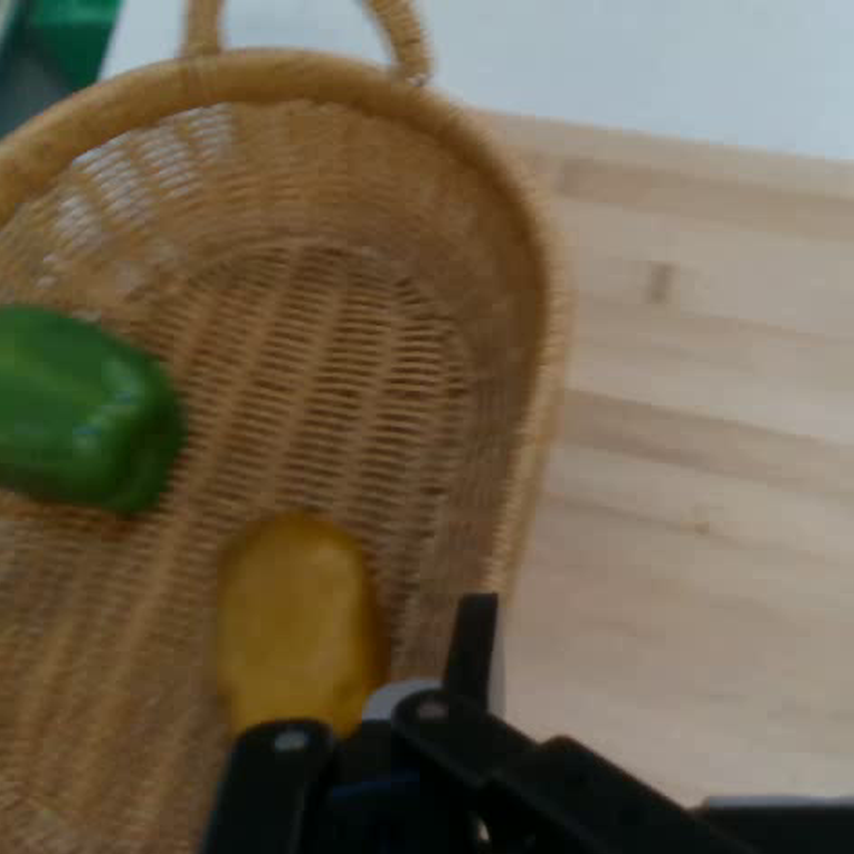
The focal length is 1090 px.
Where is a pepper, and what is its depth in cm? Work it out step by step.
Position in the image: (67, 436)
Edge pixels: (37, 500), (93, 323)
Size in the image = √((93 - 37)² + (500 - 323)²) = 186 px
True size ≈ 6.9 cm
Distance from the camera = focal length × true size / size in the image = 1090 × 6.9 / 186 = 40.4 cm
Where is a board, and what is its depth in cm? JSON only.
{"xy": [827, 543], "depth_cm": 40.7}
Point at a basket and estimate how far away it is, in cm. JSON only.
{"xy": [500, 324], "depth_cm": 44.1}
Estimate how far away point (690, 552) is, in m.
0.41
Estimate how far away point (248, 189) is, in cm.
48.8
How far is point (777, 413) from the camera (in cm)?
43.5
